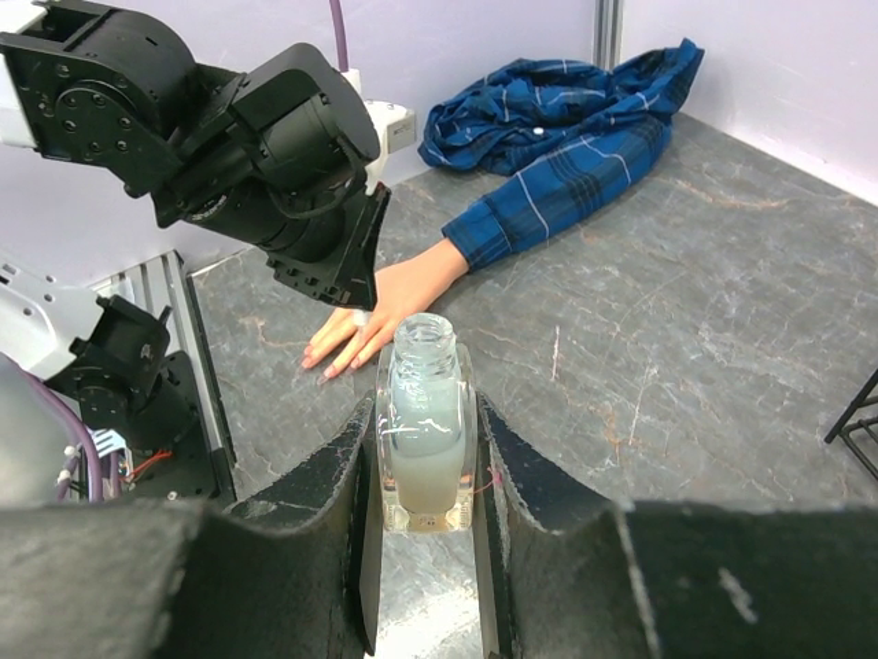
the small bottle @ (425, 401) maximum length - 49 millimetres
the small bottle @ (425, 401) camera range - 108 millimetres
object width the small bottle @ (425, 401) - 21 millimetres
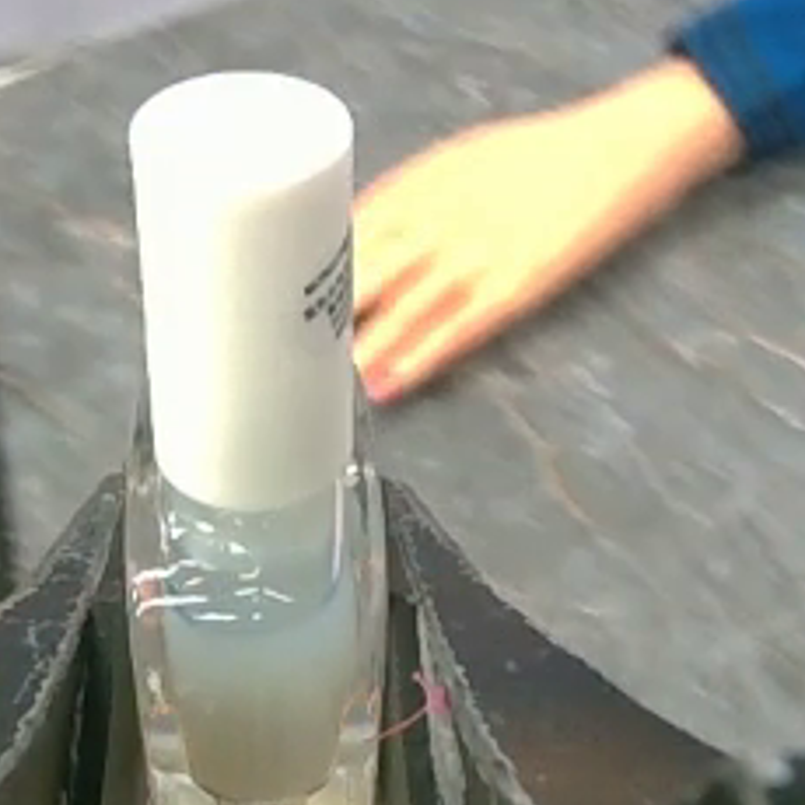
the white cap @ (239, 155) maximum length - 34 millimetres
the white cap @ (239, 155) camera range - 92 millimetres
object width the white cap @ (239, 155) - 15 millimetres
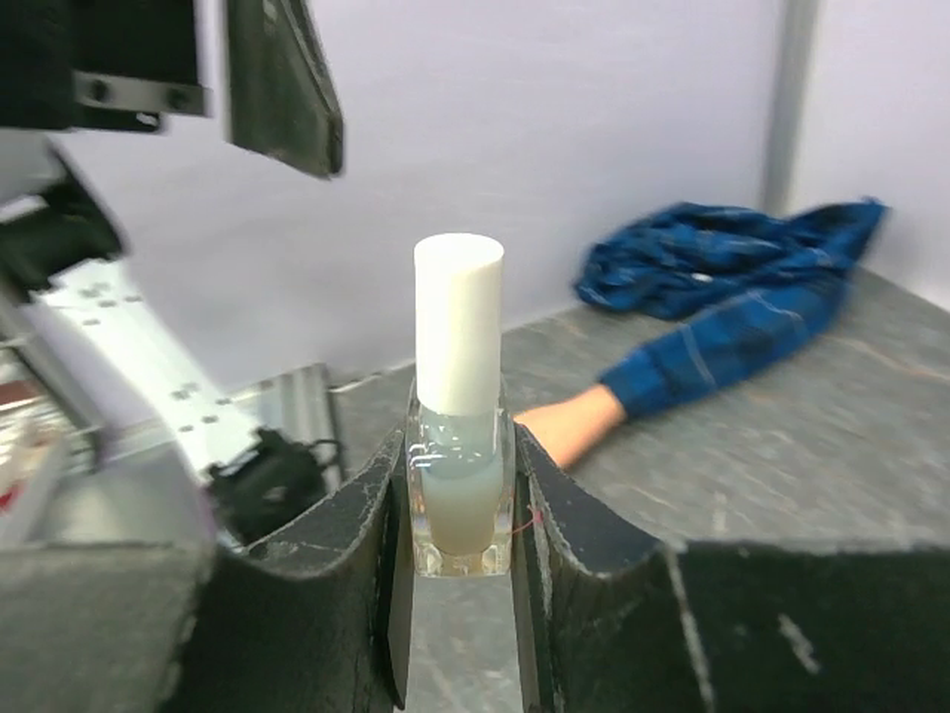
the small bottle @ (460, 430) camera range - 115 millimetres
